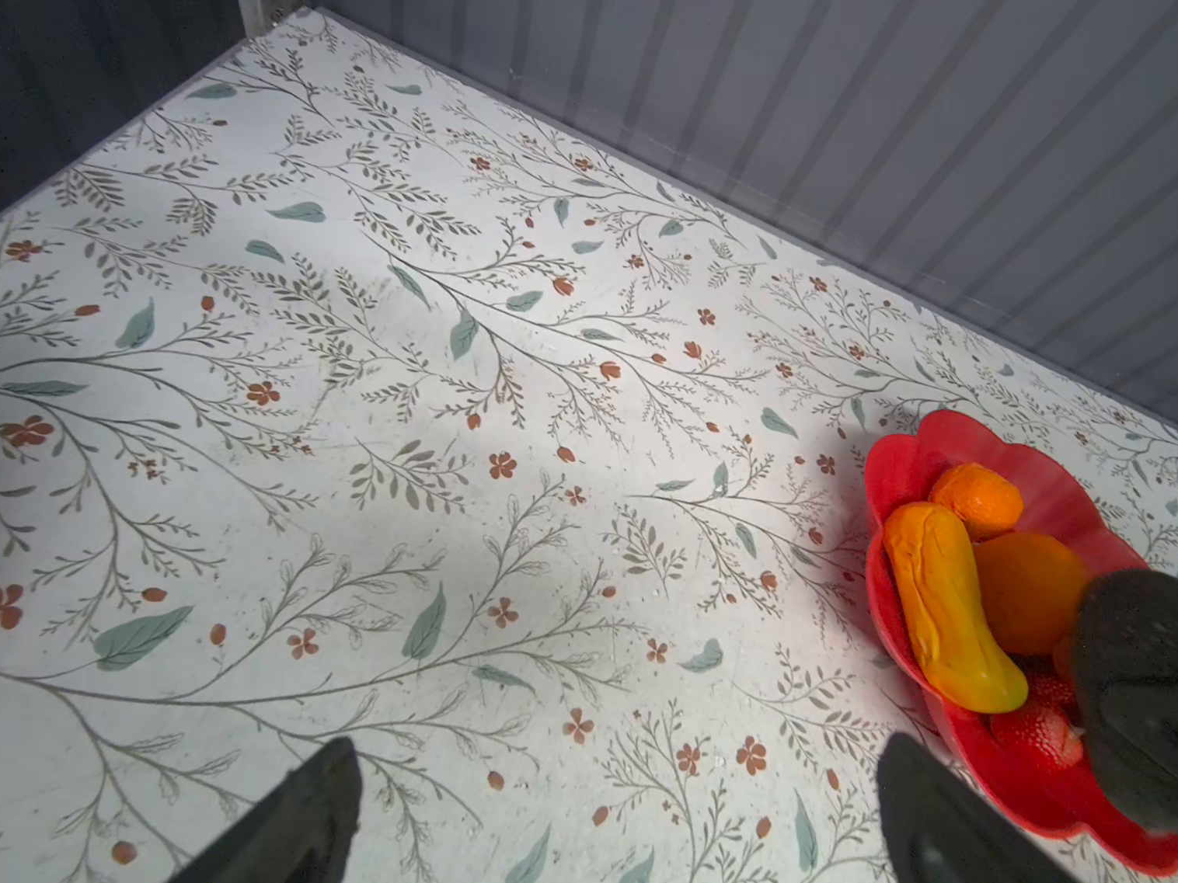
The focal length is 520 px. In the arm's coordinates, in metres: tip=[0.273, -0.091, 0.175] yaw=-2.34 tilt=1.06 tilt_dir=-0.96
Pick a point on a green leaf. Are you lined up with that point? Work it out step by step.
Green leaf: pixel (132, 638)
Where the gripper would land if it went straight down: (493, 799)
Gap right in the image ~ -0.150 m
Gap up in the image ~ 0.053 m
Image right, in the arm's axes = (cos(yaw), sin(yaw)) = (cos(-2.34), sin(-2.34)) = (-0.696, -0.718)
Image up, in the arm's axes = (-sin(yaw), cos(yaw)) = (0.718, -0.696)
Move = gap right * image right + gap up * image up = -0.150 * (-0.696, -0.718) + 0.053 * (0.718, -0.696) = (0.142, 0.071) m
Goal = tip + move = (0.273, -0.091) + (0.142, 0.071) = (0.415, -0.020) m
Distance to move = sqrt(0.142**2 + 0.071**2) = 0.159 m
Lined up (within 0.02 m)? 0.159 >= 0.02, so no
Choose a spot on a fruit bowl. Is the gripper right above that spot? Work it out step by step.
Fruit bowl: pixel (1054, 804)
Where the gripper would land if it went straight down: (493, 799)
Gap right in the image ~ 0.277 m
Gap up in the image ~ -0.004 m
Image right, in the arm's axes = (cos(yaw), sin(yaw)) = (cos(-2.34), sin(-2.34)) = (-0.696, -0.718)
Image up, in the arm's axes = (-sin(yaw), cos(yaw)) = (0.718, -0.696)
Move = gap right * image right + gap up * image up = 0.277 * (-0.696, -0.718) + (-0.004) * (0.718, -0.696) = (-0.196, -0.196) m
Goal = tip + move = (0.273, -0.091) + (-0.196, -0.196) = (0.077, -0.287) m
Distance to move = sqrt((-0.196)**2 + (-0.196)**2) = 0.277 m
Lined up (within 0.02 m)? 0.277 >= 0.02, so no
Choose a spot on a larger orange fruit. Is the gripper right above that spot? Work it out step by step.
Larger orange fruit: pixel (1033, 577)
Where the gripper would land if it went straight down: (493, 799)
Gap right in the image ~ 0.295 m
Gap up in the image ~ 0.102 m
Image right, in the arm's axes = (cos(yaw), sin(yaw)) = (cos(-2.34), sin(-2.34)) = (-0.696, -0.718)
Image up, in the arm's axes = (-sin(yaw), cos(yaw)) = (0.718, -0.696)
Move = gap right * image right + gap up * image up = 0.295 * (-0.696, -0.718) + 0.102 * (0.718, -0.696) = (-0.132, -0.283) m
Goal = tip + move = (0.273, -0.091) + (-0.132, -0.283) = (0.141, -0.374) m
Distance to move = sqrt((-0.132)**2 + (-0.283)**2) = 0.312 m
Lined up (within 0.02 m)? 0.312 >= 0.02, so no
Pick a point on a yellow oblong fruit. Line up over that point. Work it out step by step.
Yellow oblong fruit: pixel (967, 665)
Where the gripper would land if it went straight down: (493, 799)
Gap right in the image ~ 0.258 m
Gap up in the image ~ 0.060 m
Image right, in the arm's axes = (cos(yaw), sin(yaw)) = (cos(-2.34), sin(-2.34)) = (-0.696, -0.718)
Image up, in the arm's axes = (-sin(yaw), cos(yaw)) = (0.718, -0.696)
Move = gap right * image right + gap up * image up = 0.258 * (-0.696, -0.718) + 0.060 * (0.718, -0.696) = (-0.136, -0.227) m
Goal = tip + move = (0.273, -0.091) + (-0.136, -0.227) = (0.137, -0.318) m
Distance to move = sqrt((-0.136)**2 + (-0.227)**2) = 0.265 m
Lined up before the move (within 0.02 m)? 0.265 >= 0.02, so no
